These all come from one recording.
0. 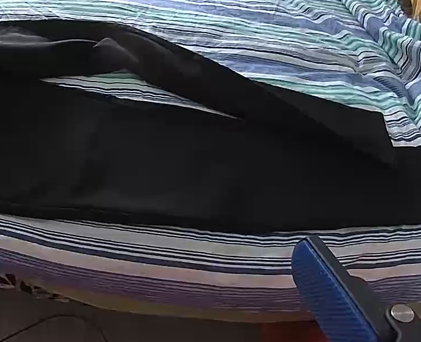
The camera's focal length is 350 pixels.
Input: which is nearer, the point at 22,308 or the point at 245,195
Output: the point at 245,195
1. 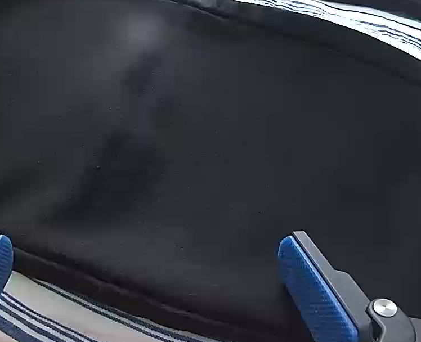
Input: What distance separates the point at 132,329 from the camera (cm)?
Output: about 11.6 cm
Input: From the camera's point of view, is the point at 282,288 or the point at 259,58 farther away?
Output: the point at 259,58
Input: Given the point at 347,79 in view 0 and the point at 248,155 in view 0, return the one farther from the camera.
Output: the point at 347,79 in view 0
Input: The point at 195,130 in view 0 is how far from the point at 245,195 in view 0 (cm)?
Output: about 11.2 cm
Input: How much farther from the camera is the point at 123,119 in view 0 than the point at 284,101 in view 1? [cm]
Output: 26.2 cm
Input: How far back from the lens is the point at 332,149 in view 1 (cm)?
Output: about 15.2 cm
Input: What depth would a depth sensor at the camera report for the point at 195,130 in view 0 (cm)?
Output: about 43.5 cm
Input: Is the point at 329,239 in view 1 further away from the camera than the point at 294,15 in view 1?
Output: no
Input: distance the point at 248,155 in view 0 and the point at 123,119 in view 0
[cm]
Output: about 16.4 cm
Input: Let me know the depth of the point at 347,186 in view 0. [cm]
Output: about 40.4 cm
